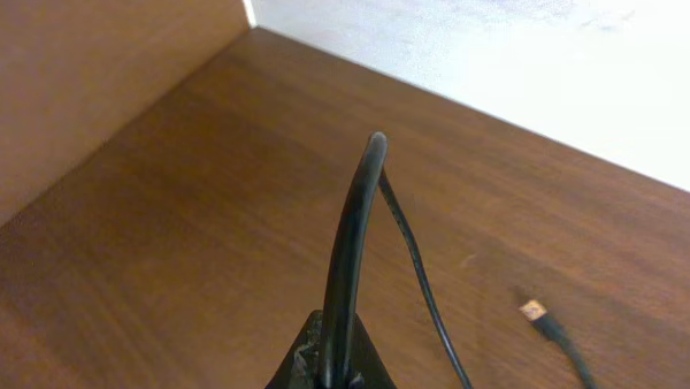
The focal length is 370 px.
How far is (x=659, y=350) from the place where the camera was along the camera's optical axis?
0.935ft

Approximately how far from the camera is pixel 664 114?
33.1cm

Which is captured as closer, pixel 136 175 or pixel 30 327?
pixel 30 327

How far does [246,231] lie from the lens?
1.152ft

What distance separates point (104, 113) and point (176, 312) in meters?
0.246

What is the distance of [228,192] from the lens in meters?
0.377

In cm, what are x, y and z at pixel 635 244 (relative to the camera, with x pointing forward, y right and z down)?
(33.5, 26.2, 4.5)

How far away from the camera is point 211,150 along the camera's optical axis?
41.0 cm

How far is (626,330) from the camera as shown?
0.963 ft

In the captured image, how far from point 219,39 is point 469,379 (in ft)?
1.610

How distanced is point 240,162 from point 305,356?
13.83 inches

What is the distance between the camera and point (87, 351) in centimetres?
29.1

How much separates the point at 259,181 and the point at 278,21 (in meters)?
0.258

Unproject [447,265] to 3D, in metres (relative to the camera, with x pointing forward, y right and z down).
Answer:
(0.328, 0.090, 0.062)

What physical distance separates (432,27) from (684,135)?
25.1 cm

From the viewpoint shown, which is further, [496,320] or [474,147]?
[474,147]

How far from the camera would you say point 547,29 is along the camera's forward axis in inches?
13.13

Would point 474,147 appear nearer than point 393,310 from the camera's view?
No

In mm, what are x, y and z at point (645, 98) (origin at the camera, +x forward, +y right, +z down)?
(329, 265, -85)

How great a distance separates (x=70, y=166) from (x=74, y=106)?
6.5cm

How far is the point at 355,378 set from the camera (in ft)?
0.204
